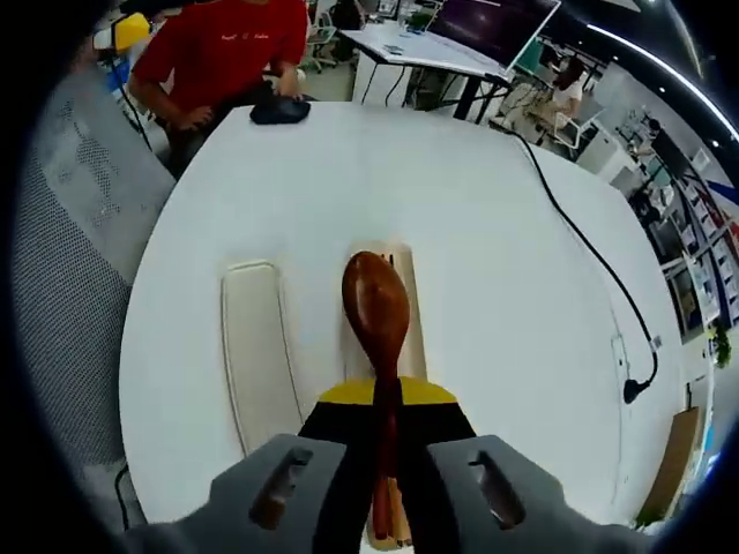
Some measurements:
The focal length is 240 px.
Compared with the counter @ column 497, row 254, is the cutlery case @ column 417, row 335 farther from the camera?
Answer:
no
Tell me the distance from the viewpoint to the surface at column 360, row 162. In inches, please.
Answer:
10.8 inches
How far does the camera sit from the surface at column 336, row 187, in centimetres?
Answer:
24.7 centimetres
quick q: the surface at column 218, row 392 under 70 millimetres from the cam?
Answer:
no
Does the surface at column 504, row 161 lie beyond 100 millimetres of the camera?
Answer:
yes
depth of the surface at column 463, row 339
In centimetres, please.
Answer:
18.9 centimetres
